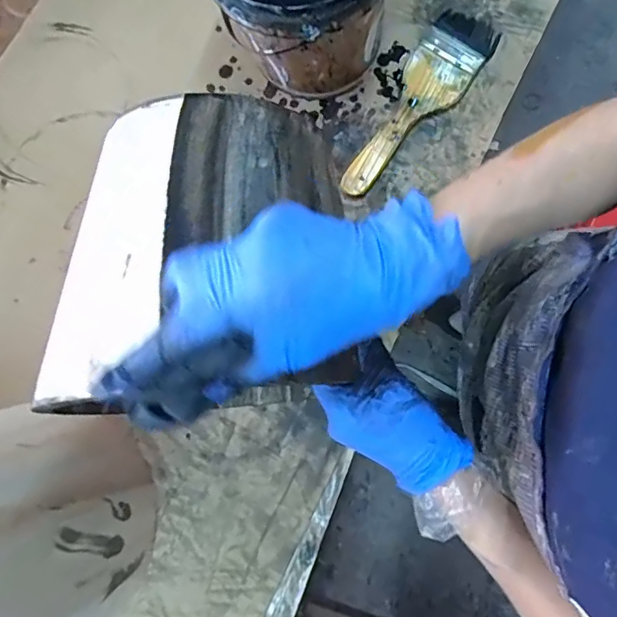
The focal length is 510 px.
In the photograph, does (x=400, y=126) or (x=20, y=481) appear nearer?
(x=20, y=481)

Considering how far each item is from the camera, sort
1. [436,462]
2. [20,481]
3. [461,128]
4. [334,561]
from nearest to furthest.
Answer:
[436,462] → [20,481] → [461,128] → [334,561]

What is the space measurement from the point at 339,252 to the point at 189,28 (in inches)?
19.25

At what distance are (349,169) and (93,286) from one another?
1.023 ft

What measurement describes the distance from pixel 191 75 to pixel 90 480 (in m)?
0.428

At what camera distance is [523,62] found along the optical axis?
1.747 feet

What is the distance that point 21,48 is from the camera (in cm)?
59.9

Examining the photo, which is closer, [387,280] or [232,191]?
[387,280]

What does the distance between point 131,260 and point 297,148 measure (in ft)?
0.453

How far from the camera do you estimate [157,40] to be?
0.594m

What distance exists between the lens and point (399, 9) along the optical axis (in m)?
0.563

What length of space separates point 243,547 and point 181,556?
59mm

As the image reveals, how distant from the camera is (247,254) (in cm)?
23.3

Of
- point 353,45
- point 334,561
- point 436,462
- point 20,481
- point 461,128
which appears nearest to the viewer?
point 436,462

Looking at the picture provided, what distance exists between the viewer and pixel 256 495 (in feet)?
1.753

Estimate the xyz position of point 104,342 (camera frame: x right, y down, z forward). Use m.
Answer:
(-0.111, 0.016, 0.307)

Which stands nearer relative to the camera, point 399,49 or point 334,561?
point 399,49

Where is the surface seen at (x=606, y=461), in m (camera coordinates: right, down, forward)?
(0.124, 0.063, 0.209)

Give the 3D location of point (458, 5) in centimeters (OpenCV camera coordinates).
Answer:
(17.6, -35.6, 54.5)

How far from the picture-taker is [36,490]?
0.423m

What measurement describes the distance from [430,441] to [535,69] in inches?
48.38

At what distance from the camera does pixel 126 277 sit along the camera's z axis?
12.50 inches

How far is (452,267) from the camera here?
9.50 inches
